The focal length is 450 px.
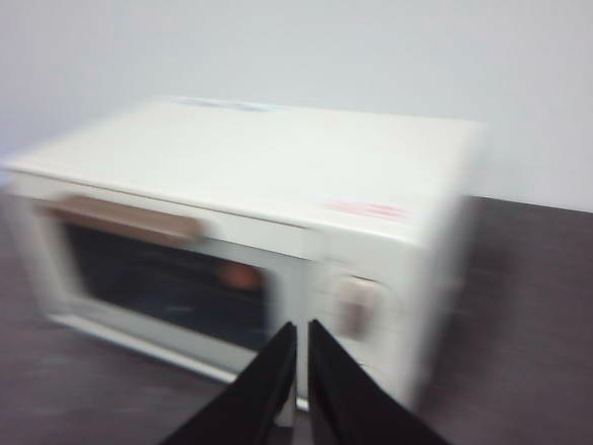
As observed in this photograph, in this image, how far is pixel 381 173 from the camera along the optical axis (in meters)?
0.33

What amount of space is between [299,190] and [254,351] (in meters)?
0.14

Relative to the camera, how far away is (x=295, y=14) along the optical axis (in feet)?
2.18

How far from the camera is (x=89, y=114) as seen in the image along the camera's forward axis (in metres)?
0.88

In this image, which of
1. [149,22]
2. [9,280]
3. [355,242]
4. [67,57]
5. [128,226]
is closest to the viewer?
[355,242]

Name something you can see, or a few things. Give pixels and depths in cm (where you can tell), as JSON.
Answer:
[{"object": "oven", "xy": [253, 228], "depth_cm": 29.7}, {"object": "egg", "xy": [239, 277]}]

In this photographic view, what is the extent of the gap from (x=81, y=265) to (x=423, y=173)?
0.35 metres

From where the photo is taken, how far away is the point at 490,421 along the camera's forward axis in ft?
1.24

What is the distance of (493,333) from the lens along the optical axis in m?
0.46

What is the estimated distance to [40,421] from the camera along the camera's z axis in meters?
0.40

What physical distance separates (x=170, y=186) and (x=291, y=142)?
115 millimetres

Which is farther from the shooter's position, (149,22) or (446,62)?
(149,22)

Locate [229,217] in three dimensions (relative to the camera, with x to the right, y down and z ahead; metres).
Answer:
(-0.044, -0.003, 0.302)

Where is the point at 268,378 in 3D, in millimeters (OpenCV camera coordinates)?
(-5, 30, 88)

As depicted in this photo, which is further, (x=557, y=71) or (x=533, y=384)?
(x=557, y=71)

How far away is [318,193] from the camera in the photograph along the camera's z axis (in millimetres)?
305

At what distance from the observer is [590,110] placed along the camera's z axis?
59.4cm

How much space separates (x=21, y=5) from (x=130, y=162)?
0.64 meters
